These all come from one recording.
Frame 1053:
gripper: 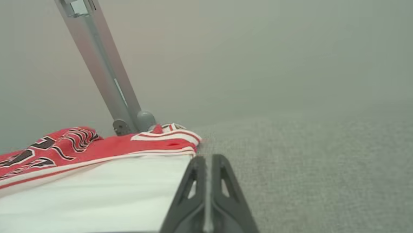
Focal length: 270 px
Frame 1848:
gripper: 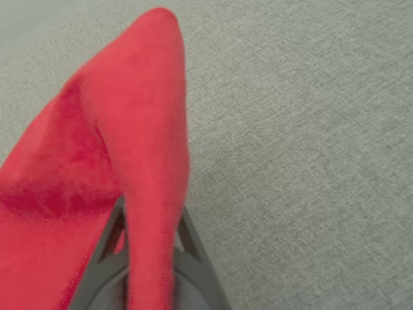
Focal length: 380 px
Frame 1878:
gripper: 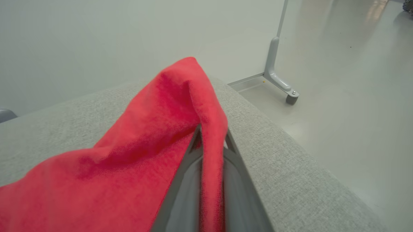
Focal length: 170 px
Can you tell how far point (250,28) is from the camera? 623 mm
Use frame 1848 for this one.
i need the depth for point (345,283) 140 mm
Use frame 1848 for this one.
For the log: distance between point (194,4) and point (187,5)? 5 mm
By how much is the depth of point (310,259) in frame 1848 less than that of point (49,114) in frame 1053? 499 mm
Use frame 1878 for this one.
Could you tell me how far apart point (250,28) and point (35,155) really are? 667 mm
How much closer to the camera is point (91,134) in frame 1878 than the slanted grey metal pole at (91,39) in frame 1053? 358 mm
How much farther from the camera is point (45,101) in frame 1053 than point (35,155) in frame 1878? 449 mm
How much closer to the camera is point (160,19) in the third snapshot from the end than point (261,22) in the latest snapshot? 92 mm
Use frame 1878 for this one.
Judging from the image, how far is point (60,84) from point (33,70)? 65 mm
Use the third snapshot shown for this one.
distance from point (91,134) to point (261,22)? 651 mm
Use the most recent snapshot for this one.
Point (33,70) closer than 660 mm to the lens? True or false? True
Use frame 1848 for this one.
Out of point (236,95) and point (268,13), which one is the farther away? Point (268,13)
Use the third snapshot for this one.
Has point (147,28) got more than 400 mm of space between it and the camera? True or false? True
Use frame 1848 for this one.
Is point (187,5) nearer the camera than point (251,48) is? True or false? False
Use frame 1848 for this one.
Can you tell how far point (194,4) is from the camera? 294 mm
